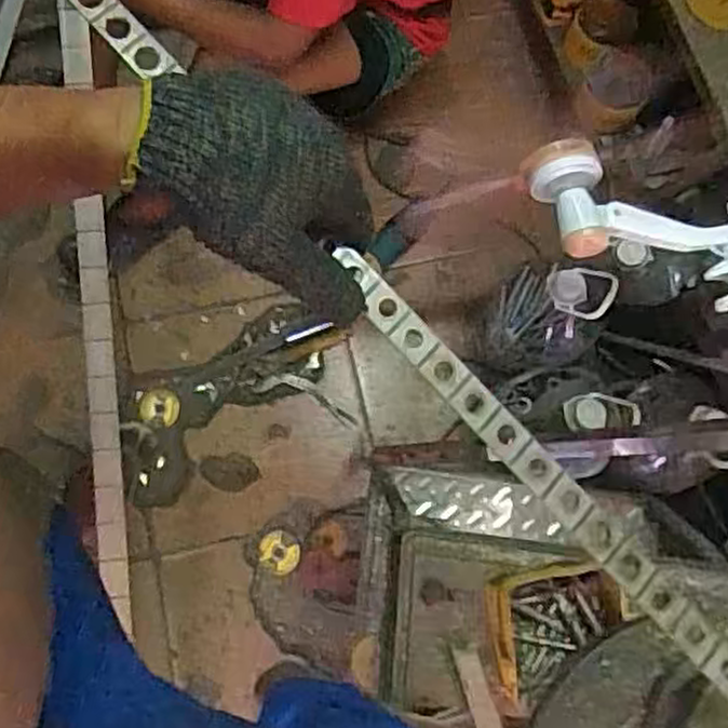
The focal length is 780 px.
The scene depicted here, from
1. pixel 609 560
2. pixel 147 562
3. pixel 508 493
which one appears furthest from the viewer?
pixel 147 562

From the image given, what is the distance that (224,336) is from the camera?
137.8 cm

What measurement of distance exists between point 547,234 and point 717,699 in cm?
106.1

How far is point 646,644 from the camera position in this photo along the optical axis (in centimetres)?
52.3

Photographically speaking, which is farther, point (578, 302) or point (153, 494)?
point (153, 494)

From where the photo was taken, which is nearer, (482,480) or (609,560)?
(609,560)

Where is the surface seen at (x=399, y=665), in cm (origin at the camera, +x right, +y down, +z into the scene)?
(3.3, 30.9, 89.6)

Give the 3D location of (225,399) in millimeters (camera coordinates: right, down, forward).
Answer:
(-246, 56, 1380)

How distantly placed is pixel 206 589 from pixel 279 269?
3.501 ft

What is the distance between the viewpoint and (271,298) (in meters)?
1.369

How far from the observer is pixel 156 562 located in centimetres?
132.5

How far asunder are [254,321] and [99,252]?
0.381 metres

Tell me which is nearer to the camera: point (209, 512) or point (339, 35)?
point (339, 35)

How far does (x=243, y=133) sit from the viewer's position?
12.89 inches

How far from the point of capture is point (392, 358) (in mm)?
1394

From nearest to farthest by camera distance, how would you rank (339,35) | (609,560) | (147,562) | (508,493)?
(609,560)
(339,35)
(508,493)
(147,562)

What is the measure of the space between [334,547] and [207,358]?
379 millimetres

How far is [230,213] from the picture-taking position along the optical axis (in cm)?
33.5

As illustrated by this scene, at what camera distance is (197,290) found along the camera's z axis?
1.362m

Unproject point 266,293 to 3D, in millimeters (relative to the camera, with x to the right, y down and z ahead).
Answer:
(-174, -128, 1365)

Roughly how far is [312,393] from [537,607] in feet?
2.029

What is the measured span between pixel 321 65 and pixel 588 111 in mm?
499

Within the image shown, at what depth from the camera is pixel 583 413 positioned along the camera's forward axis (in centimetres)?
103.0
